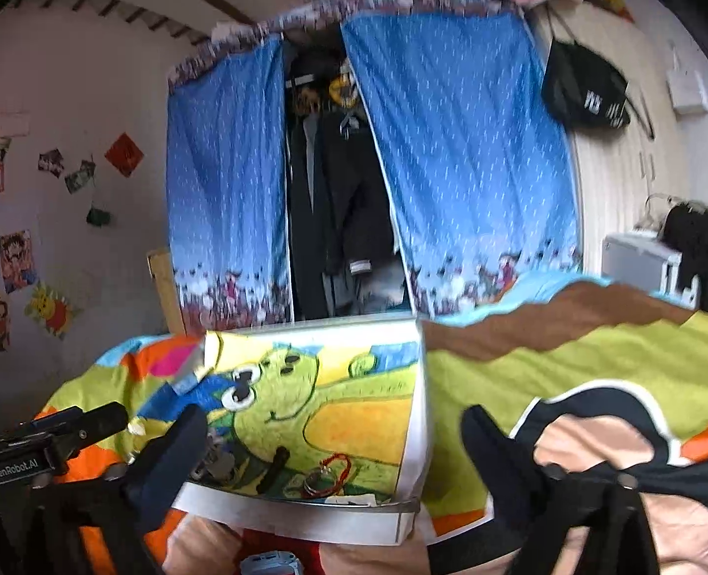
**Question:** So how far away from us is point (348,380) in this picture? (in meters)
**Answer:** 0.358

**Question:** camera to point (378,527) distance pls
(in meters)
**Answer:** 0.207

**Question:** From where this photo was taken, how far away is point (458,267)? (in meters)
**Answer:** 0.988

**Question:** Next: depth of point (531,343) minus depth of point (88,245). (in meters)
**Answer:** -1.199

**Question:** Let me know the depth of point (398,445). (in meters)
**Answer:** 0.263

